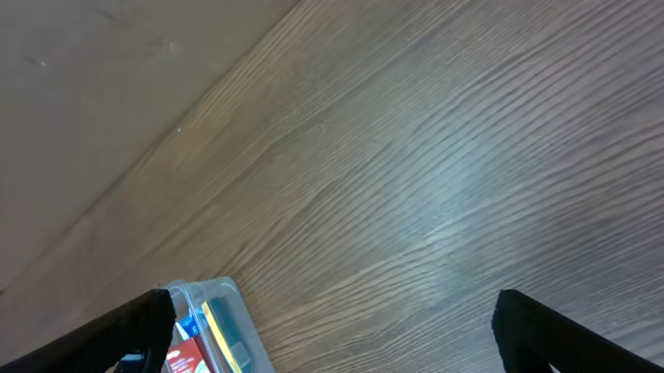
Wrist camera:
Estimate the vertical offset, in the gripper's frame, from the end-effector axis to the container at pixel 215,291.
Down: 267 millimetres.
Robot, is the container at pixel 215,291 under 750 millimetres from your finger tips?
Yes.
